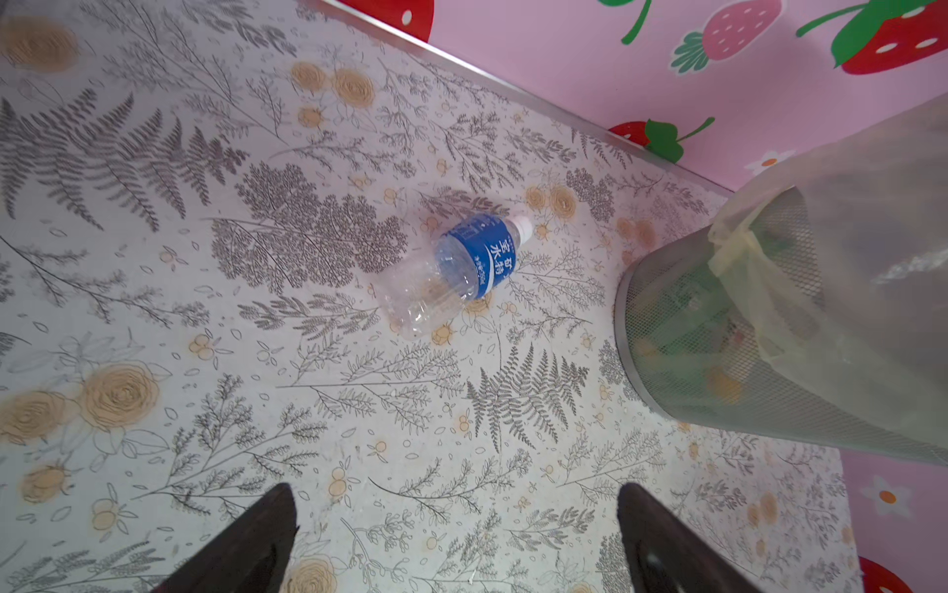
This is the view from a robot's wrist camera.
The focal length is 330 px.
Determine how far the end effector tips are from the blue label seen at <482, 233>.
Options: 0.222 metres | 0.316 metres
0.222 metres
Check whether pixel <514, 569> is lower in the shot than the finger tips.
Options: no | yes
yes
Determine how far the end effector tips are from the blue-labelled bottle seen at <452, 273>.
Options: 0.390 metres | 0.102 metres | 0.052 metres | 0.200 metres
0.200 metres
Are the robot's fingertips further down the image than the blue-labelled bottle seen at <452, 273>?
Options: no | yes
yes
